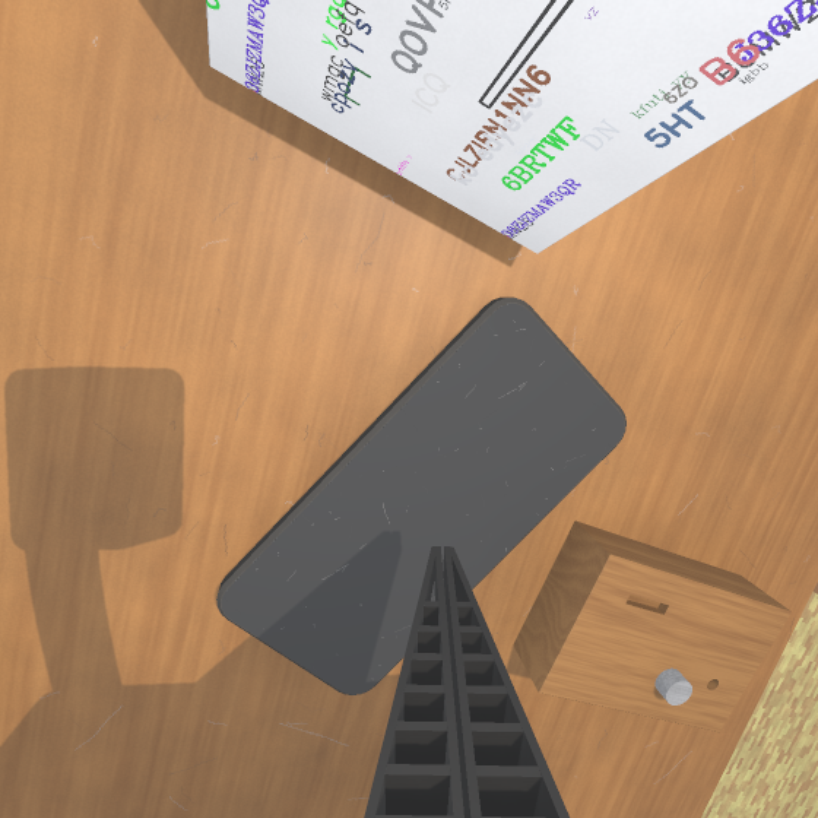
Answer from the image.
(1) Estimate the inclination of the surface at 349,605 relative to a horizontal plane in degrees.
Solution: roughly 0°
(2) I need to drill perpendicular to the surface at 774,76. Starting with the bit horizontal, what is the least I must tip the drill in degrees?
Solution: roughly 20°
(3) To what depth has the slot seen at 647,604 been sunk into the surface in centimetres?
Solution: roughly 0.4 centimeters
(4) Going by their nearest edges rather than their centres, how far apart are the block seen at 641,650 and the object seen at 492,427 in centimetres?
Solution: roughly 1.6 centimeters
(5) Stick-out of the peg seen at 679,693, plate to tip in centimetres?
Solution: roughly 0.7 centimeters
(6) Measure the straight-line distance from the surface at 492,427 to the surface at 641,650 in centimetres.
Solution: roughly 10.8 centimeters
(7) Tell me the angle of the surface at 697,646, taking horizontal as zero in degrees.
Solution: roughly 0°
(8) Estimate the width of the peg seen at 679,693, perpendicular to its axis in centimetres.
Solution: roughly 1.1 centimeters
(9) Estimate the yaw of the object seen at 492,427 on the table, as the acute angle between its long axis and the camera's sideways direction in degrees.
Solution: roughly 45°
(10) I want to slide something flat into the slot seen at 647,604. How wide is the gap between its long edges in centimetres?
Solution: roughly 0.4 centimeters
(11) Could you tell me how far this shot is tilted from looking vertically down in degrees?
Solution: roughly 18°
